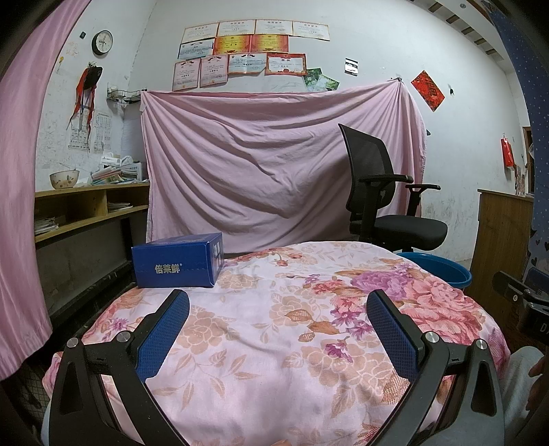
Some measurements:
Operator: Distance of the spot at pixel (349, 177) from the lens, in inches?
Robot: 49.2 inches
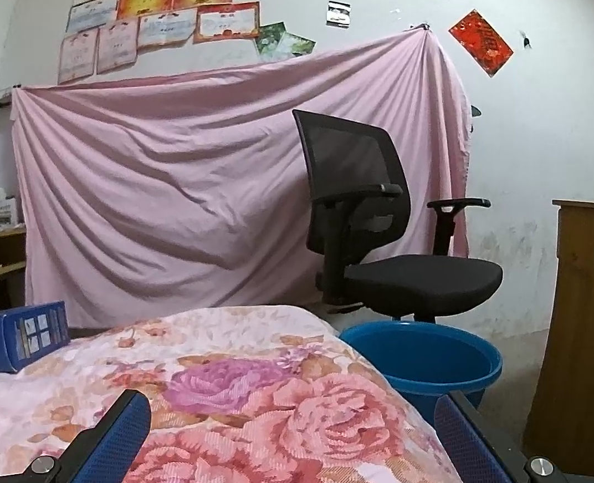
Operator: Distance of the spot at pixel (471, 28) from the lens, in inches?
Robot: 54.8 inches
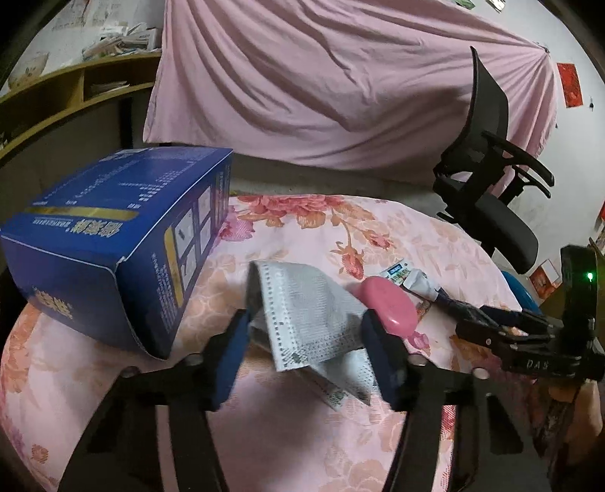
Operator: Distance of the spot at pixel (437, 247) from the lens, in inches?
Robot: 11.2 inches
